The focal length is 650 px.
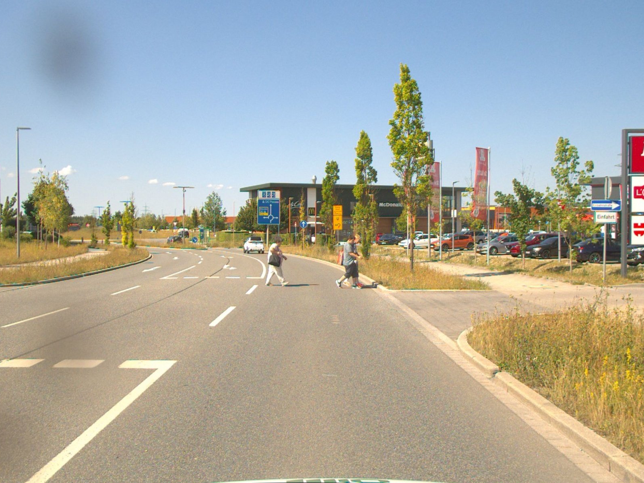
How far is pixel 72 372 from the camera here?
7.13 metres

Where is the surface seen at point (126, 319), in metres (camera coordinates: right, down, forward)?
(-3.52, 1.34, 11.62)

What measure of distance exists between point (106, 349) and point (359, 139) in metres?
26.4

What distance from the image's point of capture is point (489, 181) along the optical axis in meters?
38.3

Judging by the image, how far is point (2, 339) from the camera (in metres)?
9.54

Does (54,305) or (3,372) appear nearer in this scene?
(3,372)

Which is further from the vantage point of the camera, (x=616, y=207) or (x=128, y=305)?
(x=616, y=207)

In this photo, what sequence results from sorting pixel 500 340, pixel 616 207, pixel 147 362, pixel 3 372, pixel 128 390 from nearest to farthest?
pixel 128 390, pixel 3 372, pixel 147 362, pixel 500 340, pixel 616 207

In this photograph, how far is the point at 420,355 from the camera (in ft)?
27.9

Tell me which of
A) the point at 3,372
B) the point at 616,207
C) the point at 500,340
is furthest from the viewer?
the point at 616,207

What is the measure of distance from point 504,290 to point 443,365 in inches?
405

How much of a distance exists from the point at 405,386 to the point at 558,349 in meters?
1.72

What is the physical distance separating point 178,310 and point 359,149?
21874 mm

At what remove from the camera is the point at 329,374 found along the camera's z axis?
7354mm

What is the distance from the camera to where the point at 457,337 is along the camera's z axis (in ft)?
32.5

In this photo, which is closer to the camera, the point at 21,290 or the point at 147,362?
the point at 147,362

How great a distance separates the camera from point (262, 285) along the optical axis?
1948 cm

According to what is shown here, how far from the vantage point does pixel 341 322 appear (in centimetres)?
1168

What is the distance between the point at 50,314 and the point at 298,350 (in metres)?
6.41

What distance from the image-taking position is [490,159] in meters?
38.2

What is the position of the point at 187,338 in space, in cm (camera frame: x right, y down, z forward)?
(-198, 136, 952)

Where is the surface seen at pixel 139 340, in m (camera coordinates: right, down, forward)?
(-2.63, 1.36, 9.32)

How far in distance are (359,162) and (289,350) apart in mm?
25852
